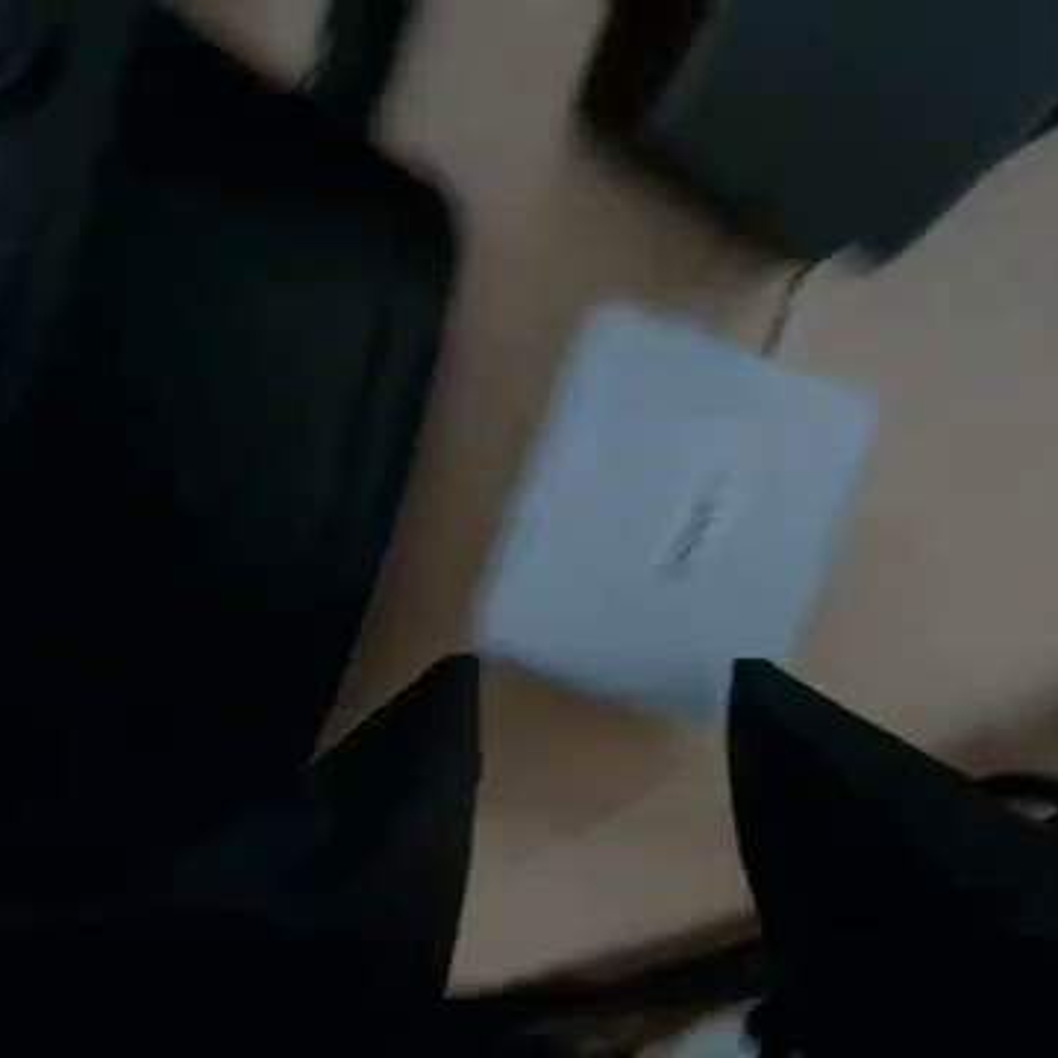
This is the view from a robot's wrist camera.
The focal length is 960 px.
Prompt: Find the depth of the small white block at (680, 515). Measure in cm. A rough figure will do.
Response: 14cm, roughly.

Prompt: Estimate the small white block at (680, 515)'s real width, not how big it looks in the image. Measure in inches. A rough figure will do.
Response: Roughly 2in.

